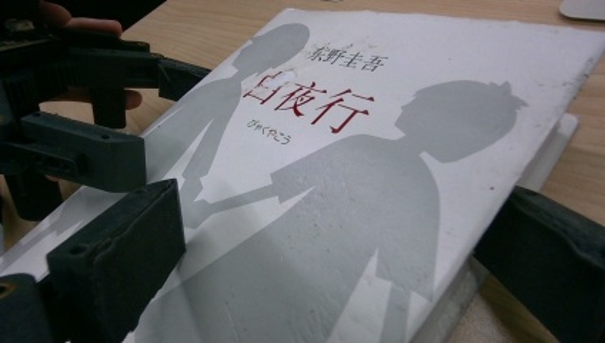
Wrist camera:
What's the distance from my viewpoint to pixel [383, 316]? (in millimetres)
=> approximately 64 millimetres
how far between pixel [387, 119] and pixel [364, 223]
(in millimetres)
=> approximately 36 millimetres
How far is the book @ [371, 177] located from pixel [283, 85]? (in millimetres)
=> approximately 64 millimetres
